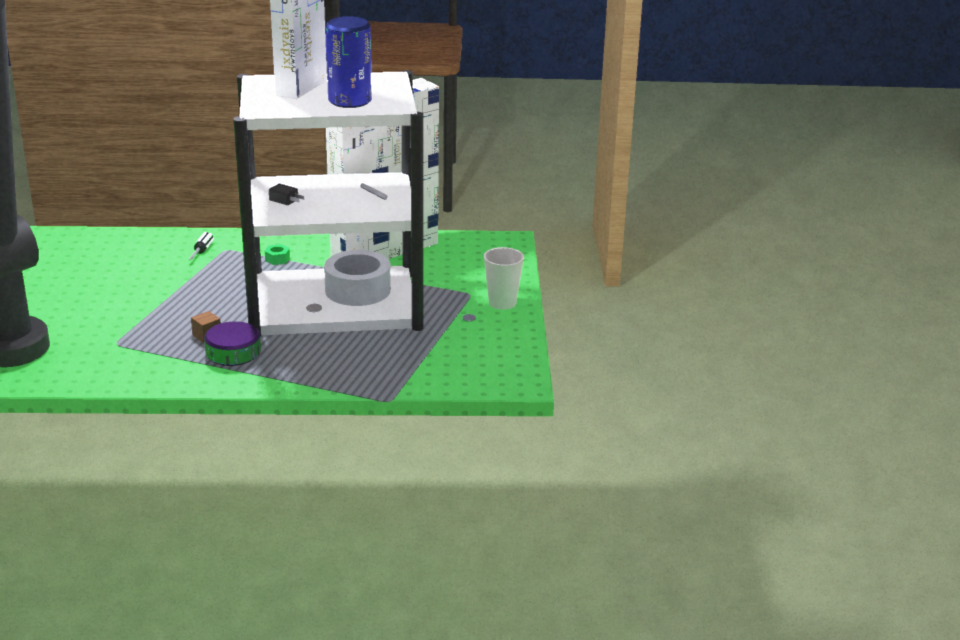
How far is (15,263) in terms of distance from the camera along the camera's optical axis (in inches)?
79.07

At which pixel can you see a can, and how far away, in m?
(348, 61), 1.986 m

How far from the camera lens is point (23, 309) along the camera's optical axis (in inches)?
81.07

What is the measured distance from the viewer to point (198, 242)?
239.9 cm

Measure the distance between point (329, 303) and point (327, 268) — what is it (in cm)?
5.8

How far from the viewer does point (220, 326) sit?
2.110 metres

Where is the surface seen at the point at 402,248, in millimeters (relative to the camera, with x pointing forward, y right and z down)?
(2323, -133, -122)

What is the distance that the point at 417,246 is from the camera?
6.910 feet

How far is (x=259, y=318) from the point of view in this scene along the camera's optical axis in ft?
7.017

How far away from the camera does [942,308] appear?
364.1cm

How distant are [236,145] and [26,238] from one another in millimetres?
343

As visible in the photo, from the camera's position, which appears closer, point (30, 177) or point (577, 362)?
point (577, 362)

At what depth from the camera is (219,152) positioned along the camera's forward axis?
140.90 inches

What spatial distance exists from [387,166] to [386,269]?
0.661ft

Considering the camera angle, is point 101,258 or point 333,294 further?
point 101,258

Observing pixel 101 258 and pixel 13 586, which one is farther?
pixel 13 586

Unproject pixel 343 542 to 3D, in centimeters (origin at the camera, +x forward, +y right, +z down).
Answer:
(272.6, -27.4, 44.6)

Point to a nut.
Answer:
[277, 254]

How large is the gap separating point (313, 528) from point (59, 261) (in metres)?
0.766
